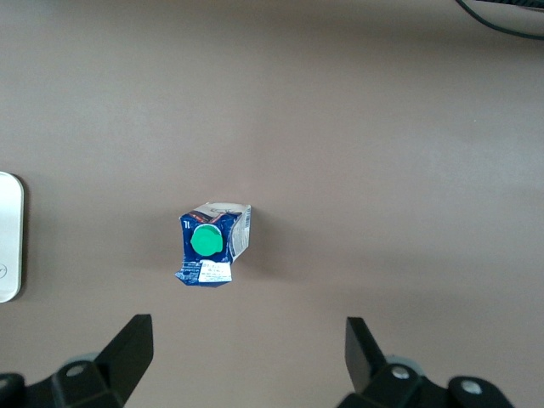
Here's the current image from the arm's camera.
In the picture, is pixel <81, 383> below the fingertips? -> Yes.
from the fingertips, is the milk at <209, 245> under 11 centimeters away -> No.
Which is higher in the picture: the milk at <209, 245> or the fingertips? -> The milk at <209, 245>.
